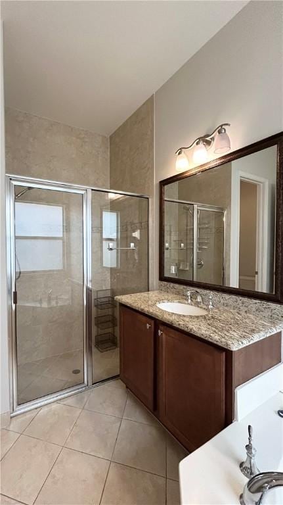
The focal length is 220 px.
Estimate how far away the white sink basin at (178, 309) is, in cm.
170.9
